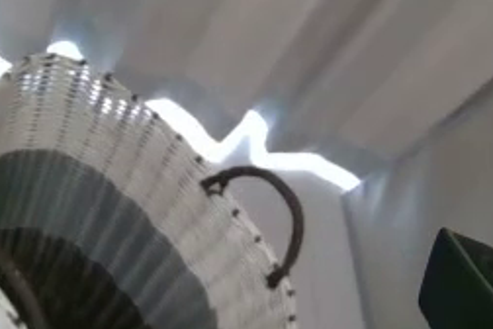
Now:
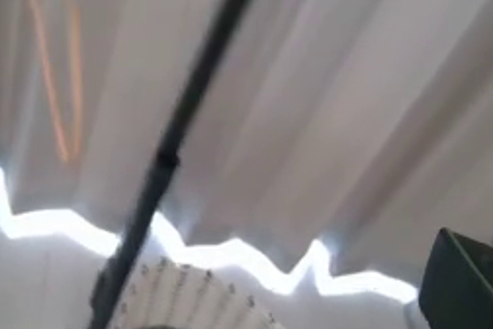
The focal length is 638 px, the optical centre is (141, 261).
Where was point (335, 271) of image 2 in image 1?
[272, 146]
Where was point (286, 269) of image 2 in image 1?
[218, 136]
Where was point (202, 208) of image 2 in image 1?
[125, 44]
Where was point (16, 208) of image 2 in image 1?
out of view
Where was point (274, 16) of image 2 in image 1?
out of view
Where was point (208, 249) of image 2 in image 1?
hidden
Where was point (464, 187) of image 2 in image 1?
[422, 48]
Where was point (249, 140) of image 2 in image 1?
out of view
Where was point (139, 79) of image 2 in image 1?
out of view
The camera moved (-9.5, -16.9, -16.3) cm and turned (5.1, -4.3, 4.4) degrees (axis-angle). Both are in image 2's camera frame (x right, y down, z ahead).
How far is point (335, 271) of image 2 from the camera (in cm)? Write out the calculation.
Match in image 1: (272, 146)
Lens distortion: small
With the camera's turn undone = (272, 146) rotated by (-5.1, 4.3, -4.4) degrees = (314, 191)
Shift in y = 191 − 271 = -80 px
Pixels from centre = 191 − 261 = -70 px
Depth = (focal length × move down − pixels from centre × move ahead) ÷ shift = (638 × (-16.9) − (-70) × (-16.3)) ÷ (-80) = (-10782.2 − 1141) ÷ (-80) = -11923.2 ÷ (-80) = 149.0 cm
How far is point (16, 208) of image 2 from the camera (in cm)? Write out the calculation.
Match in image 1: out of view, so can't triangulate
Depth ≈ 135.3 cm
